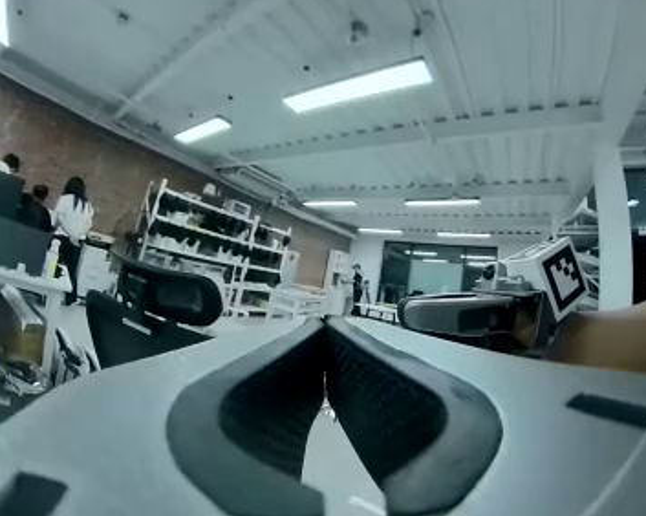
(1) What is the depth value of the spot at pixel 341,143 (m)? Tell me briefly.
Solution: 3.34 m from the camera.
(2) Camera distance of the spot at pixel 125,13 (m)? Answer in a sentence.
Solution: I'd say 1.47 m.
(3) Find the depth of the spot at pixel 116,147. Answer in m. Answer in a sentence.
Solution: That's 3.49 m.
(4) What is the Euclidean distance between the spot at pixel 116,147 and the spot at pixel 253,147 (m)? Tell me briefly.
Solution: Just about 2.27 m.
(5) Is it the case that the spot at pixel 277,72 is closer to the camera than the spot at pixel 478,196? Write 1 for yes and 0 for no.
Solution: 1
